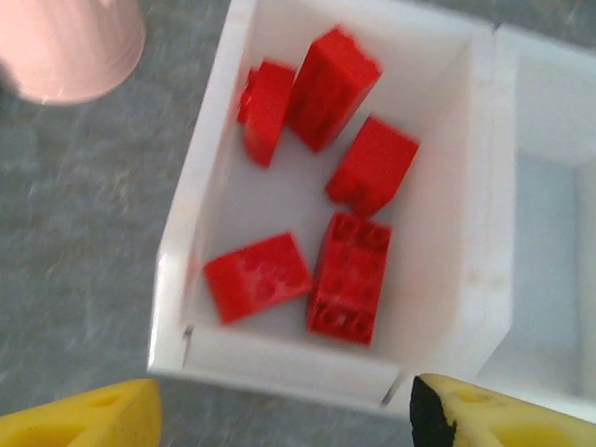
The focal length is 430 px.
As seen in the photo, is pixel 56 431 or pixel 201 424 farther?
pixel 201 424

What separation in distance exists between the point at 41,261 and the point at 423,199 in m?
0.193

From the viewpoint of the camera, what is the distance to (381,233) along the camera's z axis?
229 millimetres

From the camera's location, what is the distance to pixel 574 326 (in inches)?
10.16

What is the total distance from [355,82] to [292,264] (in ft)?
0.296

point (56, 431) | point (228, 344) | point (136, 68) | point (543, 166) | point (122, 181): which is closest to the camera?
point (56, 431)

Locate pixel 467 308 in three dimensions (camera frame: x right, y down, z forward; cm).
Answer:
(6.3, 3.2, 16.4)

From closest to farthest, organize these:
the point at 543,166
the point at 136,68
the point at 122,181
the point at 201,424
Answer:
the point at 201,424 → the point at 122,181 → the point at 136,68 → the point at 543,166

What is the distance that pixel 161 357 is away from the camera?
173 millimetres

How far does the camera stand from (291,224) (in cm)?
24.0

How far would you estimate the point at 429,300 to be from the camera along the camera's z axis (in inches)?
7.43

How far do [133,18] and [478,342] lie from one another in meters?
0.231

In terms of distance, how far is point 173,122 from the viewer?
0.809 feet

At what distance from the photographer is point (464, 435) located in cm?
6.7

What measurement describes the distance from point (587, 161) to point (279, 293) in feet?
0.709

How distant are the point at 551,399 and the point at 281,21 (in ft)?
0.704

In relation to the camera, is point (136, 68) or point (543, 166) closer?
point (136, 68)

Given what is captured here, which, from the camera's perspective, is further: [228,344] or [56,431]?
[228,344]

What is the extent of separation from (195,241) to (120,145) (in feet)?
0.349

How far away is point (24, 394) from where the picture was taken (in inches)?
7.46

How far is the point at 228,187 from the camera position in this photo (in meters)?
0.238

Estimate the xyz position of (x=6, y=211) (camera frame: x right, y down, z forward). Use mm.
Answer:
(-149, -6, 212)

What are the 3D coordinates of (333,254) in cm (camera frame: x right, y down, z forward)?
(1.7, 1.6, 21.8)
